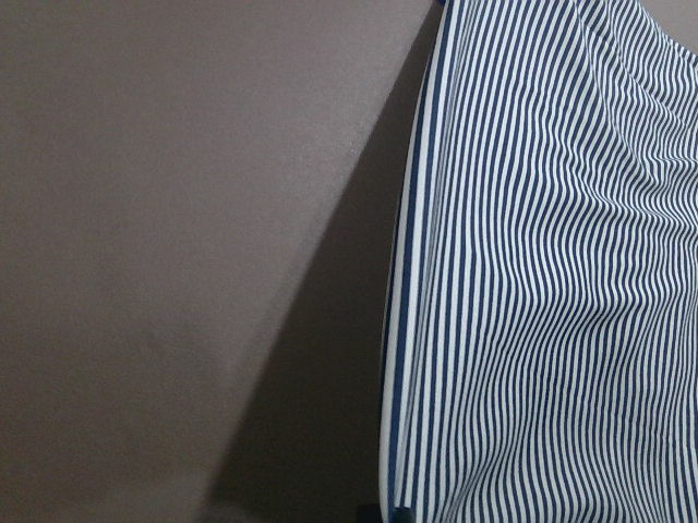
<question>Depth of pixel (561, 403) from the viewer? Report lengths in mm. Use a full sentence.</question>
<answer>From the viewpoint of this photo, pixel (561, 403) is 260 mm away.</answer>
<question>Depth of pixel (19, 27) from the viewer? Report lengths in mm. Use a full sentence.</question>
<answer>From the viewpoint of this photo, pixel (19, 27) is 177 mm away.</answer>
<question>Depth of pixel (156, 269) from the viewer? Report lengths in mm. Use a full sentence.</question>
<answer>From the viewpoint of this photo, pixel (156, 269) is 186 mm away.</answer>
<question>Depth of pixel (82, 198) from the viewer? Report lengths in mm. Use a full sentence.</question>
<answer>From the viewpoint of this photo, pixel (82, 198) is 179 mm away.</answer>
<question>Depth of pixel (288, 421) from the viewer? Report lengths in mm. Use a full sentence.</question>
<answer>From the viewpoint of this photo, pixel (288, 421) is 201 mm away.</answer>
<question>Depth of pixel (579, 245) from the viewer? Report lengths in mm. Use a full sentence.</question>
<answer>From the viewpoint of this photo, pixel (579, 245) is 281 mm away.</answer>
